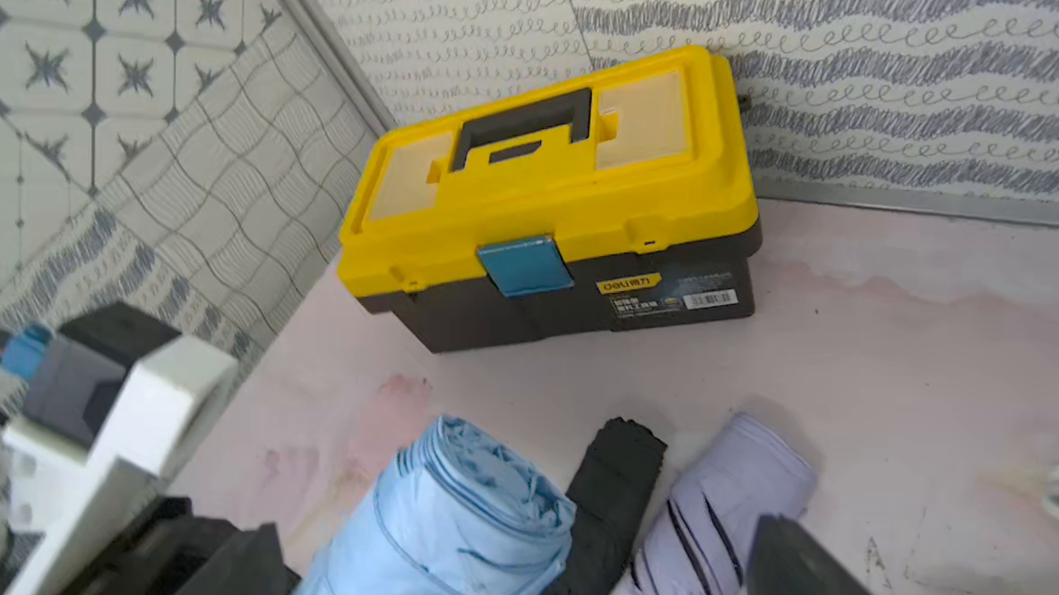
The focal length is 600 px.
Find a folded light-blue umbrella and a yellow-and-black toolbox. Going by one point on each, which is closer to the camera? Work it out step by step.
Folded light-blue umbrella: at (430, 571), depth ≈ 17.4 cm
Yellow-and-black toolbox: at (551, 188), depth ≈ 46.4 cm
Depths: 17.4 < 46.4
Answer: folded light-blue umbrella
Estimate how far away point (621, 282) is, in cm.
50.6
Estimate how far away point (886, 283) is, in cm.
49.8
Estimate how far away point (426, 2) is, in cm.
70.2
